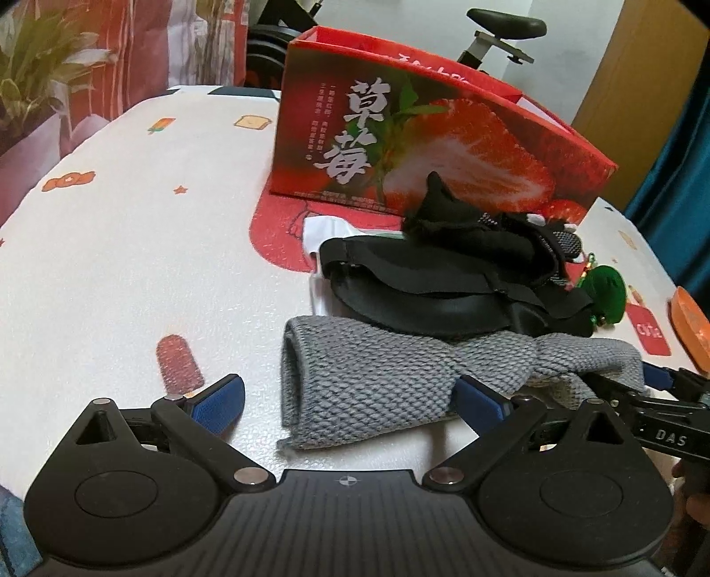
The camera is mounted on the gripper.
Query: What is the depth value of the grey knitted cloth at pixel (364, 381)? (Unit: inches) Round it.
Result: 5 inches
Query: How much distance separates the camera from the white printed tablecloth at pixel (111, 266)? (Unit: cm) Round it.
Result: 17 centimeters
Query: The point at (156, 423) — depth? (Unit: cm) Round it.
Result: 8 centimeters
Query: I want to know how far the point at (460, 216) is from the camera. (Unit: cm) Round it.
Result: 22 centimeters
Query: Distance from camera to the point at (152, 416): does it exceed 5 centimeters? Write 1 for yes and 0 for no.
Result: 1
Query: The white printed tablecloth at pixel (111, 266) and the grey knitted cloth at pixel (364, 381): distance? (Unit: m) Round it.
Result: 0.17 meters
